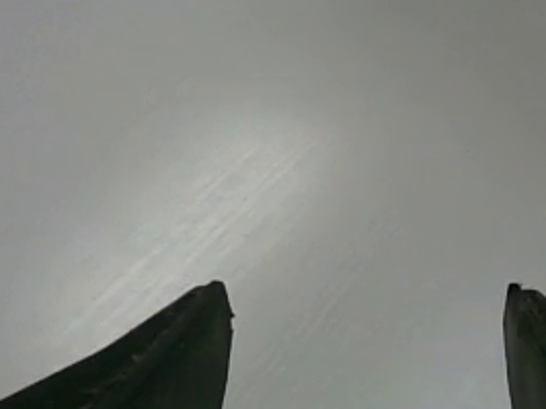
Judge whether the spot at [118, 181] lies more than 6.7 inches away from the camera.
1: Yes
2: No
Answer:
1
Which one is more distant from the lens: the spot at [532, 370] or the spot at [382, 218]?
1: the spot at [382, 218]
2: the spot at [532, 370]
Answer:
1
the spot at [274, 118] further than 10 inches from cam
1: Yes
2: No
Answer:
1
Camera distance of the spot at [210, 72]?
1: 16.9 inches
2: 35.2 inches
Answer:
1
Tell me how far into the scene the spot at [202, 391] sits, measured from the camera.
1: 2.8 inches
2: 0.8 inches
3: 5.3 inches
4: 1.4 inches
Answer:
3
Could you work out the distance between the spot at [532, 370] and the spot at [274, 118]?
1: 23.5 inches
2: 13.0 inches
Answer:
2
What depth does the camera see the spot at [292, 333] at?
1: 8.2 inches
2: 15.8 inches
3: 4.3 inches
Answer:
2
